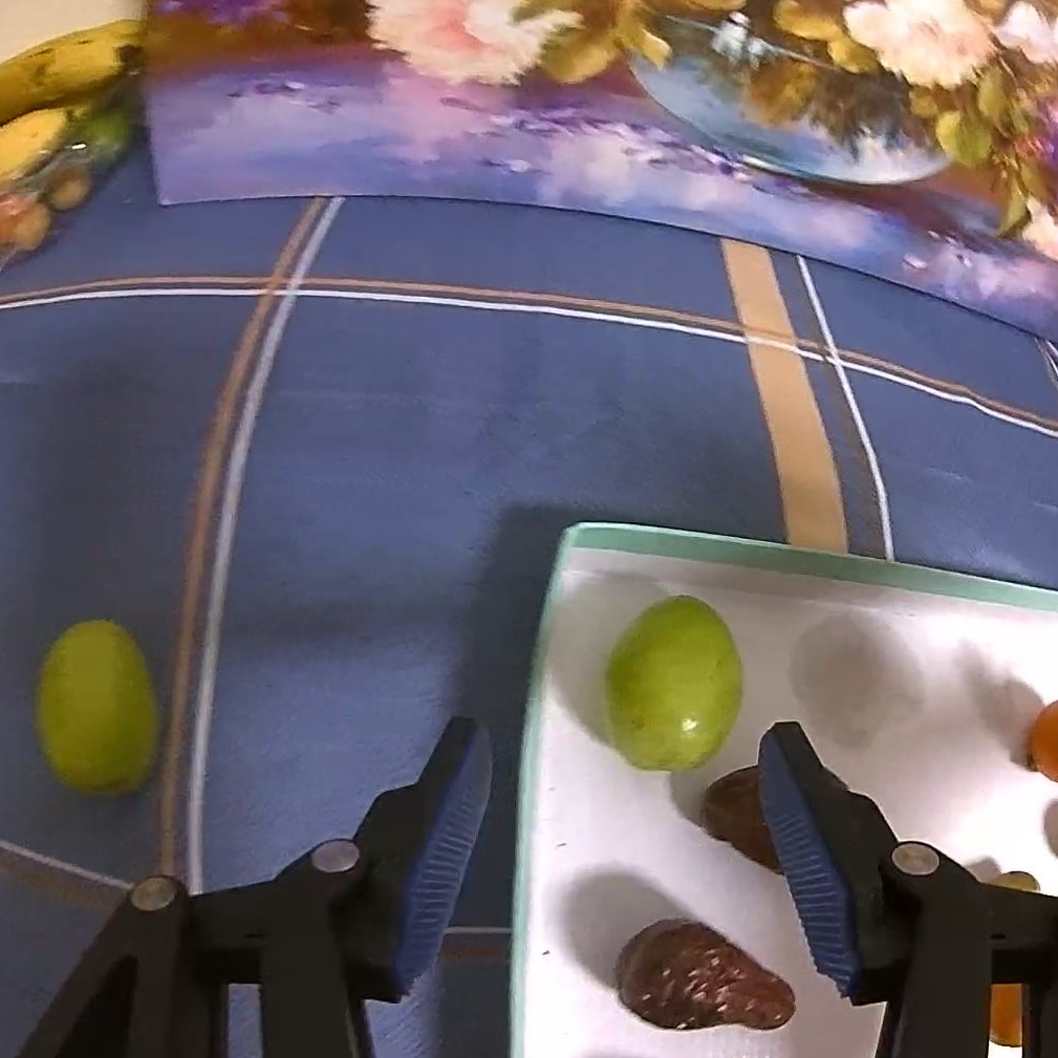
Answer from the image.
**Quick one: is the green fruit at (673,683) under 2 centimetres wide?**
Nope

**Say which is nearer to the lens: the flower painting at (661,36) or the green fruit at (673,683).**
green fruit

